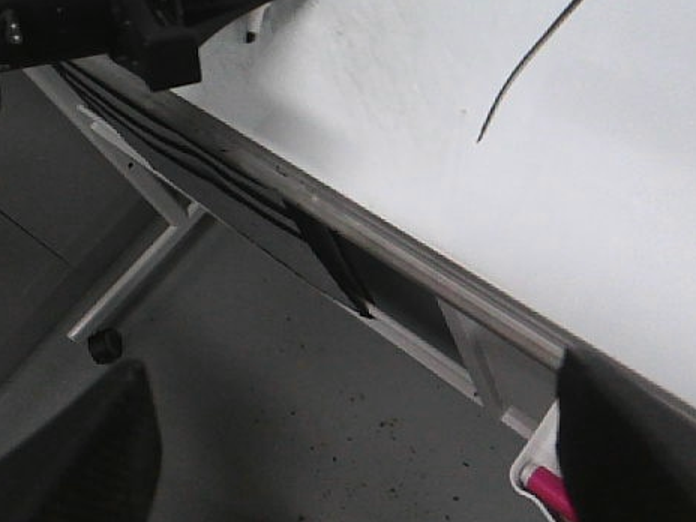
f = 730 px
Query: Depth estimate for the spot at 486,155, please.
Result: Roughly 30.7 cm.
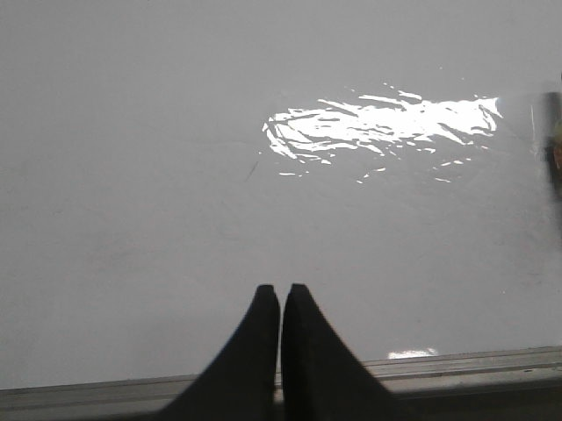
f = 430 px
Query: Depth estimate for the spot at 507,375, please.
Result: Roughly 25.7 cm.
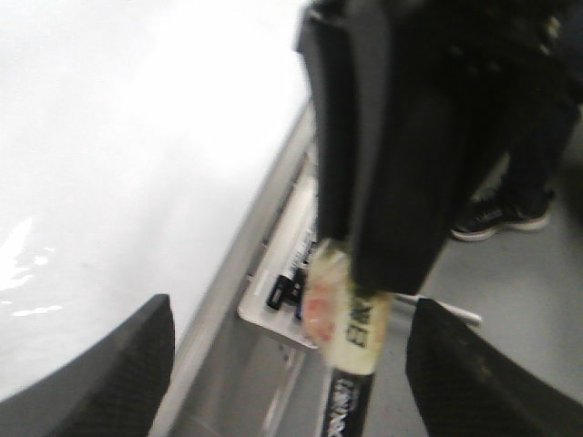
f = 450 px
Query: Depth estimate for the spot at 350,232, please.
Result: Roughly 14.5 cm.
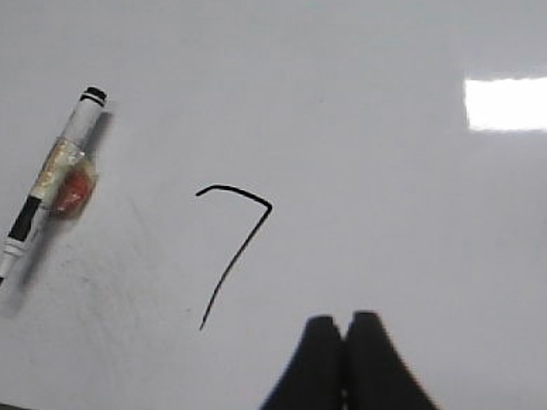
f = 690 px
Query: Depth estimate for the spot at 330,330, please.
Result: Roughly 10.6 cm.
